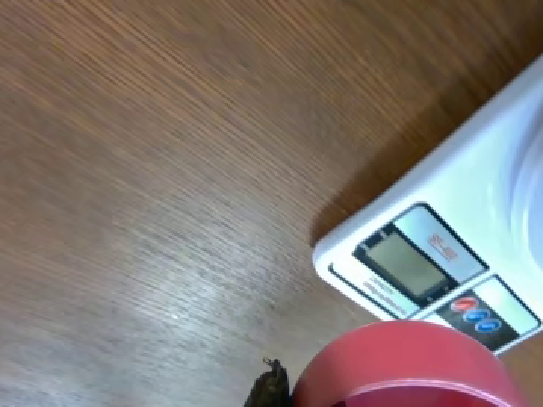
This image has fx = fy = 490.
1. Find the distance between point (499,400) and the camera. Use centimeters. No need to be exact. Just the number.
8
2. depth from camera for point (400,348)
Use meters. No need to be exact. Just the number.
0.09
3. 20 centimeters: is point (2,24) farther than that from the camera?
nope
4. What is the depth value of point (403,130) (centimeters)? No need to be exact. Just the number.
22
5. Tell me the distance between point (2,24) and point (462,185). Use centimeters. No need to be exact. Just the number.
18
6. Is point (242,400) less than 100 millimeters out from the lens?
nope
